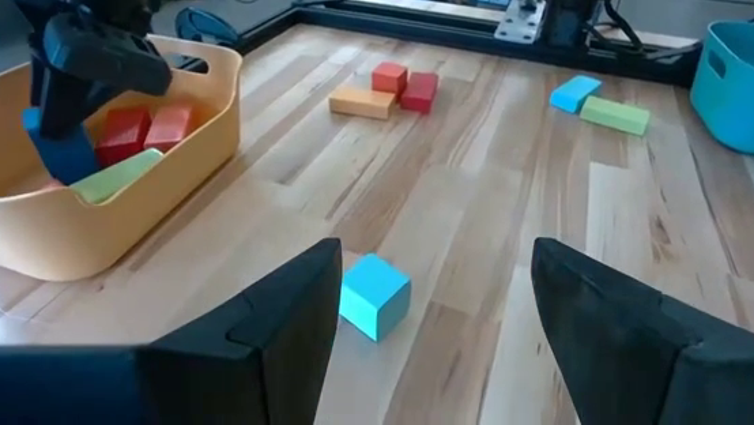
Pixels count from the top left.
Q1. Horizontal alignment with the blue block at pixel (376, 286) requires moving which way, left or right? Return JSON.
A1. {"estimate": "left"}

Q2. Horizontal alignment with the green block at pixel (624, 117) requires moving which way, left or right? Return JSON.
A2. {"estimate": "right"}

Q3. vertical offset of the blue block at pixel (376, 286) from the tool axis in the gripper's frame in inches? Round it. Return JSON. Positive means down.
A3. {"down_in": 3}

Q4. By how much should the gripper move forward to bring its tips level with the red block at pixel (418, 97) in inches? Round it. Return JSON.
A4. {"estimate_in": 14}

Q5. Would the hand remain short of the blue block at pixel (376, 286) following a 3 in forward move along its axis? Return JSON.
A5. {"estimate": true}

